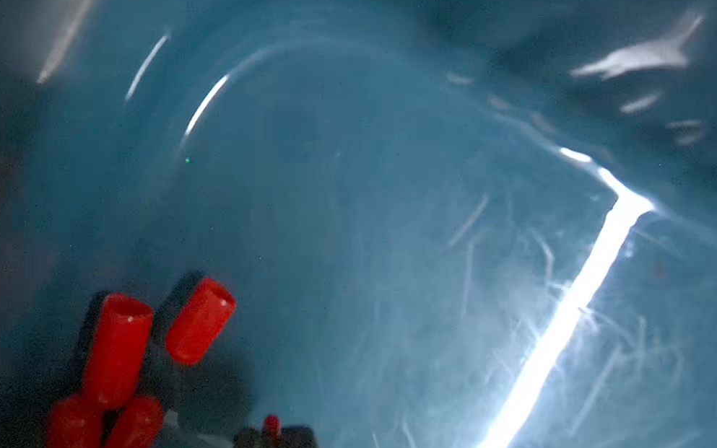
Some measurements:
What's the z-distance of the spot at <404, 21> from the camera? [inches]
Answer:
About 3.9 inches
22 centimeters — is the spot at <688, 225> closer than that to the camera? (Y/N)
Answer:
Y
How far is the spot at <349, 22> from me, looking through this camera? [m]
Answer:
About 0.099 meters
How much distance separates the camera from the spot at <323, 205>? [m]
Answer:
About 0.107 meters
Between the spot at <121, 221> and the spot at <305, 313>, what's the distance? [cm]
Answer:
About 4.5 centimeters
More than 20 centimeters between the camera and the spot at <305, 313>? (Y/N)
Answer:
N
